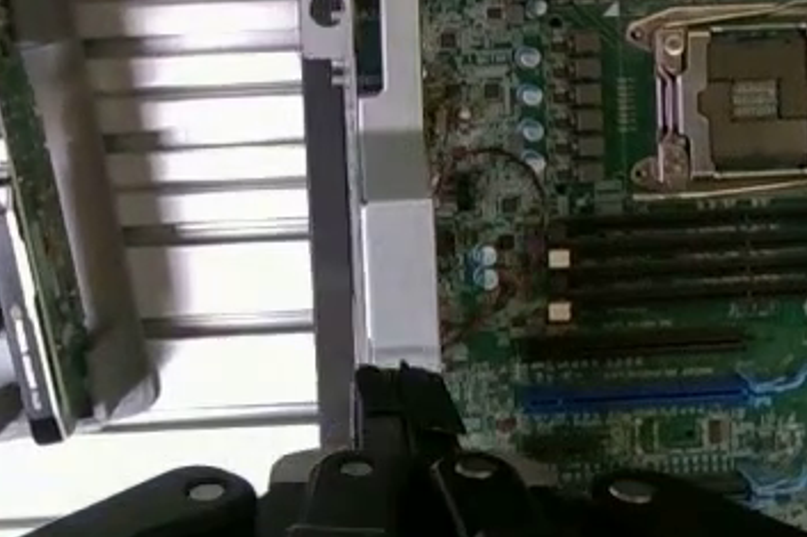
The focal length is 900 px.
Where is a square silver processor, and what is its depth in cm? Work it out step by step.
Pixel: (755, 78)
Endpoints: (750, 5), (756, 190)
Apparent size = √((756 - 750)² + (190 - 5)²) = 185 px
Real size ≈ 7.4 cm
Distance = focal length · real size / apparent size = 900 · 7.4 / 185 = 36.0 cm
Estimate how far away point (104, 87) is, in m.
0.378
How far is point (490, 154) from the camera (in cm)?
36.0
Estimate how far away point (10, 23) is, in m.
0.323
